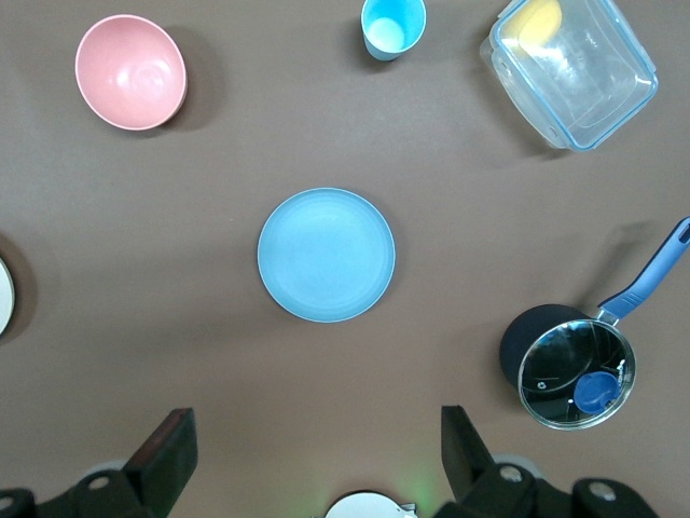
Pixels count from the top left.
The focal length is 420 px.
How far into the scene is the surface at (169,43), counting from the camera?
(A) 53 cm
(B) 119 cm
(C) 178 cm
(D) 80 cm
A
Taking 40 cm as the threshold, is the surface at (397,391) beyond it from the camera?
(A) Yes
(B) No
A
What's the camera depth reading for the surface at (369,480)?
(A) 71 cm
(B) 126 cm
A
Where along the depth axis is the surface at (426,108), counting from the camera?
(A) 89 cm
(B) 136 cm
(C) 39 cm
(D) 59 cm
D
